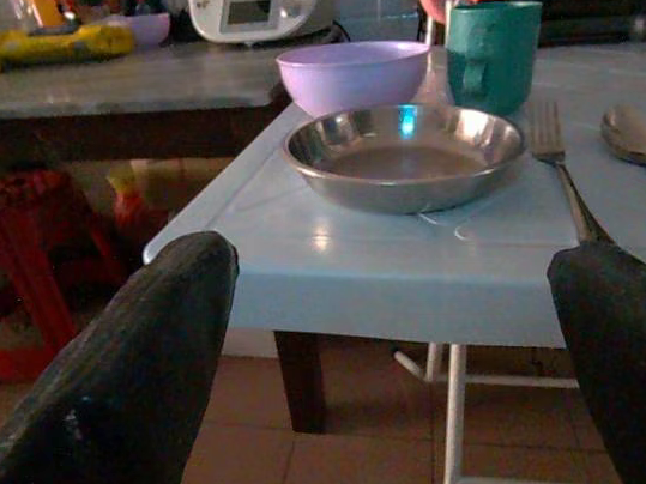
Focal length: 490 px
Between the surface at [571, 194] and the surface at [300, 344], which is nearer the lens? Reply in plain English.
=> In the comparison between the surface at [300, 344] and the surface at [571, 194], the closer to the camera is the surface at [571, 194].
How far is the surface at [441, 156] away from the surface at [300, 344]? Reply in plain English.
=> Taking depth into account, the surface at [441, 156] and the surface at [300, 344] are 24 inches apart.
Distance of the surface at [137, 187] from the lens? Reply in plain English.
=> The surface at [137, 187] has a depth from the camera of 51 inches.
